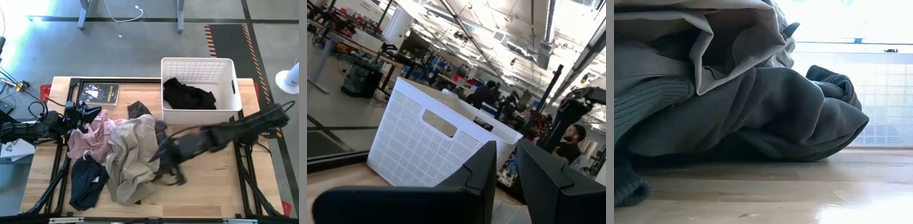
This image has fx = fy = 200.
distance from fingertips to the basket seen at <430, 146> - 0.341 m
